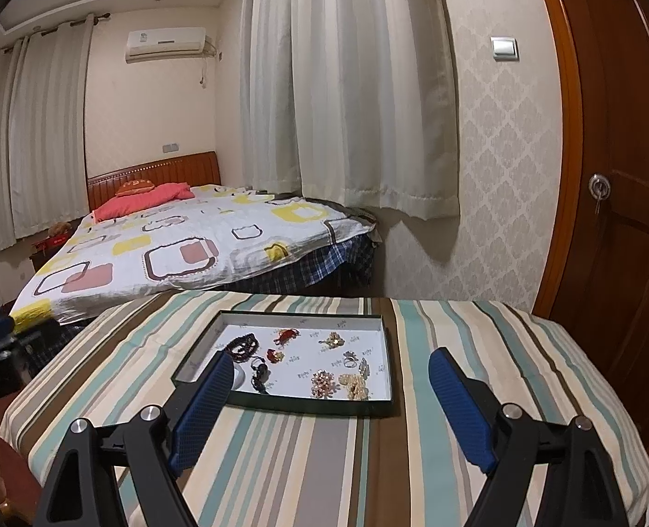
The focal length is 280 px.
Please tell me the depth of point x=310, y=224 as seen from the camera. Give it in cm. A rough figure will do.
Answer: 112
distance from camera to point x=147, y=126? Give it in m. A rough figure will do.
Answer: 2.16
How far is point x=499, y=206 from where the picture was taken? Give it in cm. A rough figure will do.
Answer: 76
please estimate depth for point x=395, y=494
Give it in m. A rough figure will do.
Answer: 0.23
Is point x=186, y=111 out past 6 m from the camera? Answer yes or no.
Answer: no
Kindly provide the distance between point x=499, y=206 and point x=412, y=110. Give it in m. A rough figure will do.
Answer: 0.41
